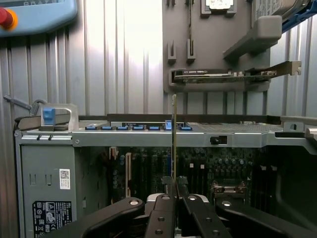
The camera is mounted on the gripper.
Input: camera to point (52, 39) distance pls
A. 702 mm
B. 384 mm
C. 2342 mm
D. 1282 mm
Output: B
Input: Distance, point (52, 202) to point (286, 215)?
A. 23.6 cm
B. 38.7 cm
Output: B
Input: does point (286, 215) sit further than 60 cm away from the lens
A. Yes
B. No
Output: B
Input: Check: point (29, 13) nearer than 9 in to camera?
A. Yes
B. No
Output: B
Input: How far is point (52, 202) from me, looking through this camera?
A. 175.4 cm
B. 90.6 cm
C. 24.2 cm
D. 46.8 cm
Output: C
